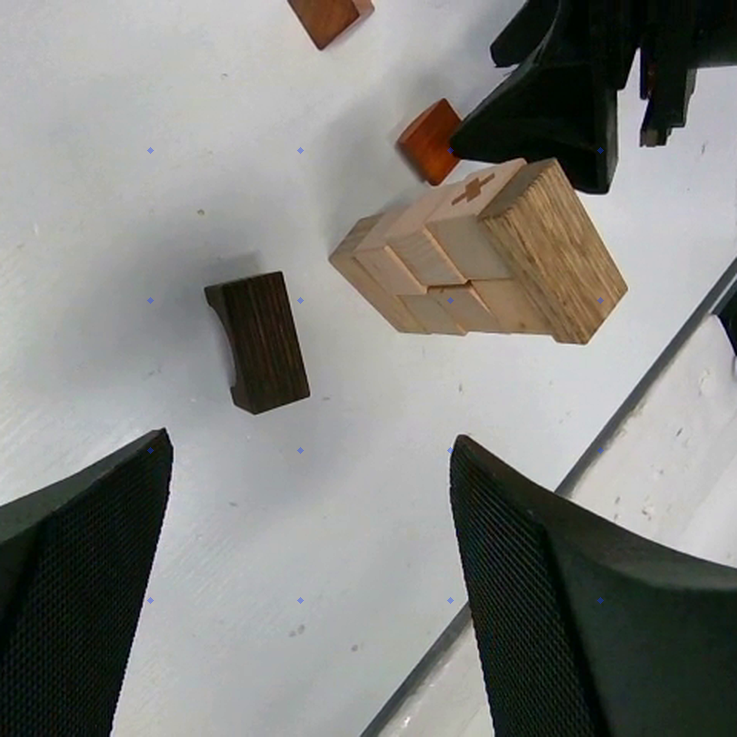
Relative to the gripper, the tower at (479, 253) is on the right.
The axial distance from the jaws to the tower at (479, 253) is 92 mm.
